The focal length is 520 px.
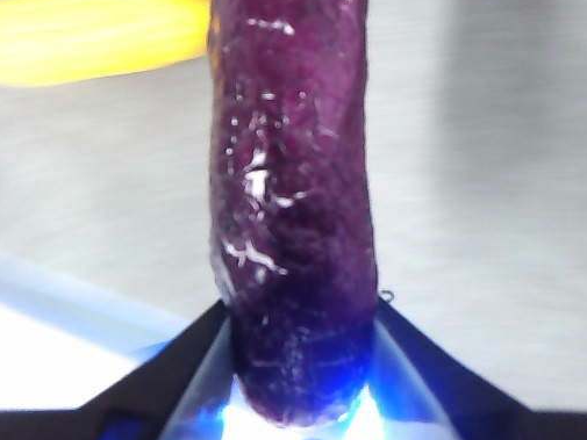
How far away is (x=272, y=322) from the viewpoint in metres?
0.109

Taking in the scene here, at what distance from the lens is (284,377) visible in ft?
0.367

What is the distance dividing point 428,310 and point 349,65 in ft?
0.524

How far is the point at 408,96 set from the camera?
228 millimetres

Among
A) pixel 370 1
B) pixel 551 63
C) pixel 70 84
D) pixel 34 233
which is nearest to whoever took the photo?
pixel 551 63

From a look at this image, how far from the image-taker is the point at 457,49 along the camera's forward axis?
219 mm

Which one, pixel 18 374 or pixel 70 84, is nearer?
pixel 70 84

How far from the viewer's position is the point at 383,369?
12.1 cm

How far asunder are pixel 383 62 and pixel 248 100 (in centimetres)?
14.8

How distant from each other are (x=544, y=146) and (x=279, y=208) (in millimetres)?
152

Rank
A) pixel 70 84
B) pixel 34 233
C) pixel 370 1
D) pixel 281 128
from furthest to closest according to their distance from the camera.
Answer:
1. pixel 34 233
2. pixel 70 84
3. pixel 370 1
4. pixel 281 128

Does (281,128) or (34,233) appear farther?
(34,233)

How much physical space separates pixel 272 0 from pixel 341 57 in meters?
0.016

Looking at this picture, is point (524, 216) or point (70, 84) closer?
point (524, 216)

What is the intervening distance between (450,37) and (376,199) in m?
0.076

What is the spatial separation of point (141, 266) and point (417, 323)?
152mm

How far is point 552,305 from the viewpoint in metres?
0.214

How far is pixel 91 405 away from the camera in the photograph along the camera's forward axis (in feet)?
0.257

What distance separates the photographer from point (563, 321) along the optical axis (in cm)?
21.3

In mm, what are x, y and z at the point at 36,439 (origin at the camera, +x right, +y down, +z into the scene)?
(-26, 22, 55)

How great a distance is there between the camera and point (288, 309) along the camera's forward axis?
0.108 metres

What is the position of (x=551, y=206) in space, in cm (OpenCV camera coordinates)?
(10.5, -0.6, 21.1)

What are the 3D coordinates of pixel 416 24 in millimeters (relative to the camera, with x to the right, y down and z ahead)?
(53, -85, 224)
